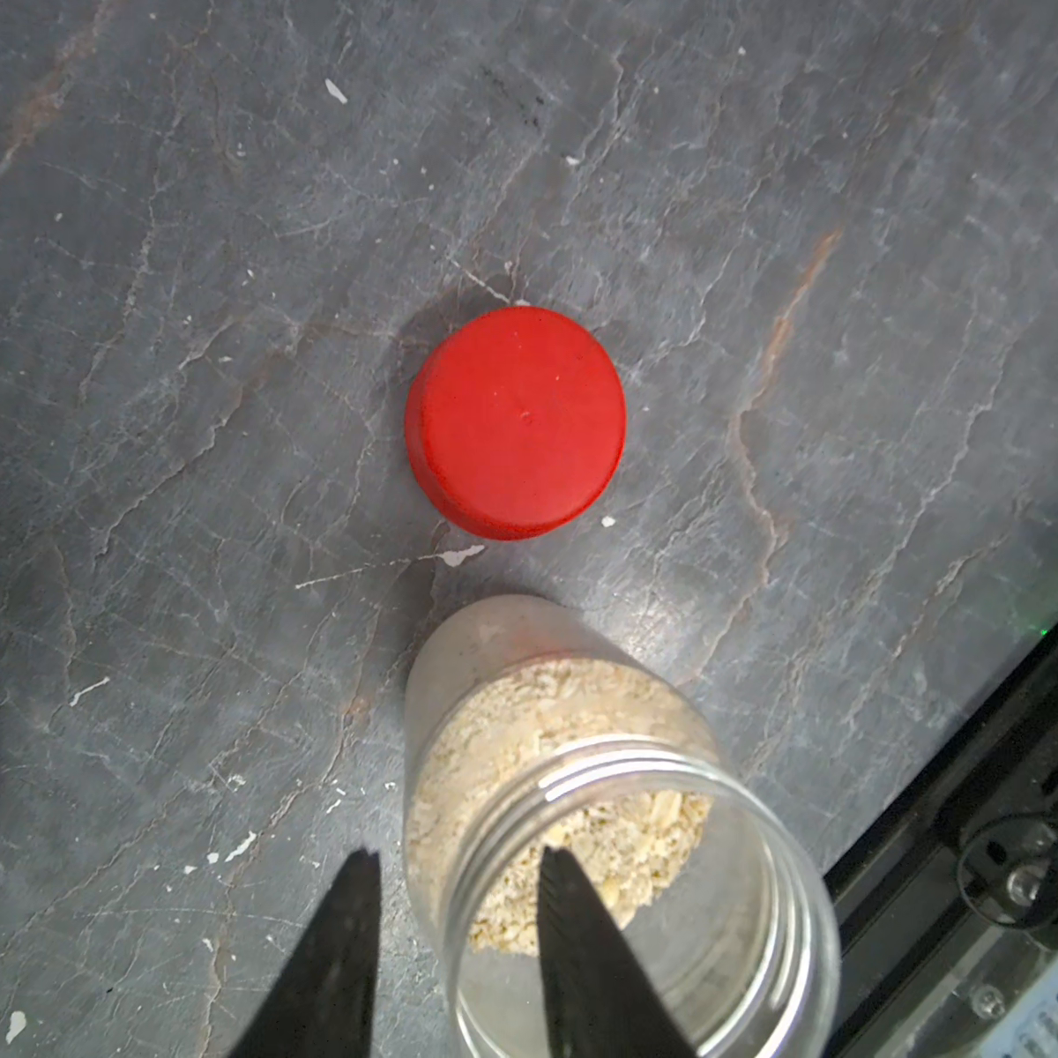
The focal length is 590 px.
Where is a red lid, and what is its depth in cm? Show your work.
Location: (517, 402)
Edge pixels: (467, 325), (565, 522)
Size in the image = √((565 − 467)² + (522 − 325)²) = 220 px
Physical size ≈ 6.3 cm
Distance = focal length × physical size ÷ size in the image = 590 × 6.3 ÷ 220 = 16.9 cm
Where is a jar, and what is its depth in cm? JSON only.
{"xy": [529, 751], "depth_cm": 11.0}
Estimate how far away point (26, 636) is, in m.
0.200
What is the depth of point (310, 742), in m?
0.211
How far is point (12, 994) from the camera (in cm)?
20.8
